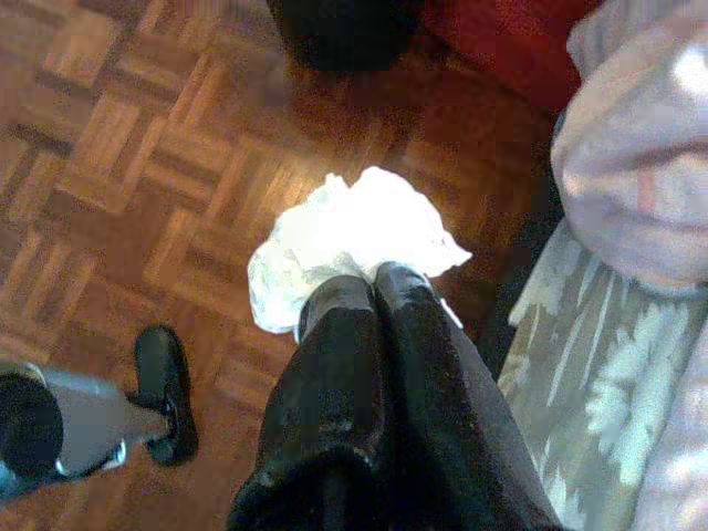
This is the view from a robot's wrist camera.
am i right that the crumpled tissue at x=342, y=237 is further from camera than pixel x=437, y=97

Nope.

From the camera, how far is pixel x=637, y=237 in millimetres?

I'd estimate 248 millimeters.

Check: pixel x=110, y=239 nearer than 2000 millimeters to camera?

Yep.

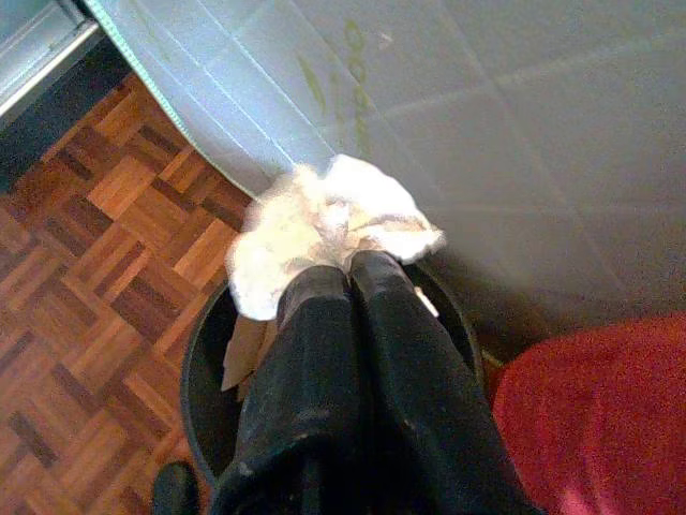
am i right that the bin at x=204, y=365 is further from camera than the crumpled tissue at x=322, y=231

Yep.

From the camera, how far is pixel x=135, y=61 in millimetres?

I'd estimate 528 millimeters.

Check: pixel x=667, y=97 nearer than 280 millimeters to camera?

Yep.

